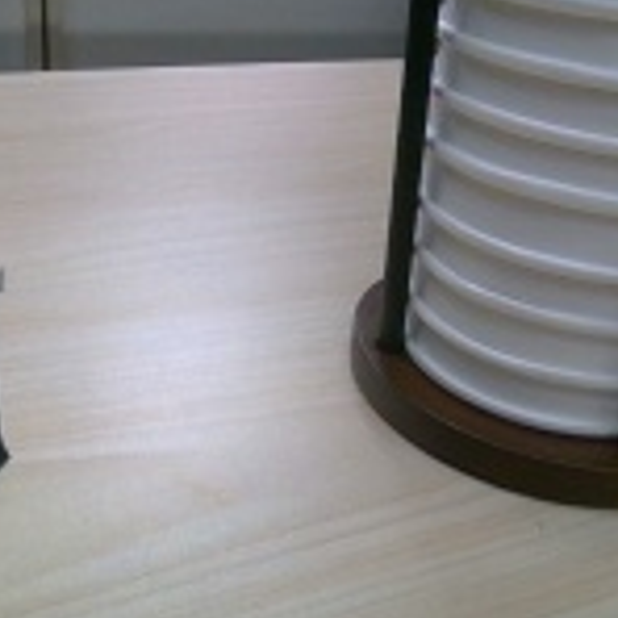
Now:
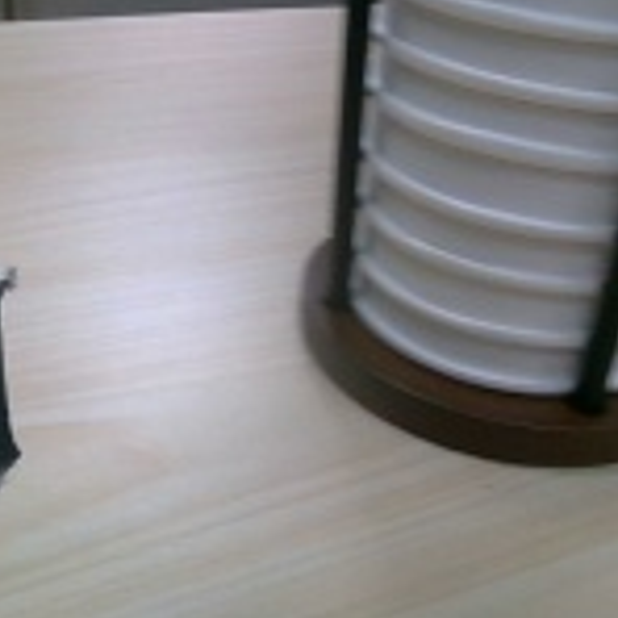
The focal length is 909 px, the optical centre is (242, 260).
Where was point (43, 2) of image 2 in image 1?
[80, 53]
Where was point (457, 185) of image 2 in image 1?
[512, 231]
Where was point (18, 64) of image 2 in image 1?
[69, 111]
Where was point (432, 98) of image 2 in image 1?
[488, 147]
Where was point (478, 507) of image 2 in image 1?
[531, 545]
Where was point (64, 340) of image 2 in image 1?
[123, 375]
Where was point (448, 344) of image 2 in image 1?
[501, 385]
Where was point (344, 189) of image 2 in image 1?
[398, 235]
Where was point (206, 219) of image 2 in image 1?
[256, 262]
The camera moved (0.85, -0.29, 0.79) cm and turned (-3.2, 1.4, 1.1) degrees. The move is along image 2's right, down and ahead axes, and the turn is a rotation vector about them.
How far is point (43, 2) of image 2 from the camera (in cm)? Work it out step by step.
Same point in image 1: (80, 53)
Lens distortion: small
With the camera's turn undone = (80, 53) rotated by (3.2, -1.4, -1.1) degrees = (50, 1)
Shift in x = 50 - 43 = 7 px, too small to triangulate
Depth ~ 159.4 cm
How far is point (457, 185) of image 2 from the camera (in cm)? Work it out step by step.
Same point in image 1: (512, 231)
Lens distortion: small
With the camera's turn undone = (512, 231) rotated by (3.2, -1.4, -1.1) degrees = (488, 175)
Shift in x = 488 - 457 = 31 px
Pixels from centre = 488 - 242 = 246 px
Depth = (focal length * move right - pixels from centre * move ahead) / shift = (909 * 0.85 - 246 * 0.79) / 31 = (772.65 - 194.34) / 31 = 578.31 / 31 = 18.7 cm
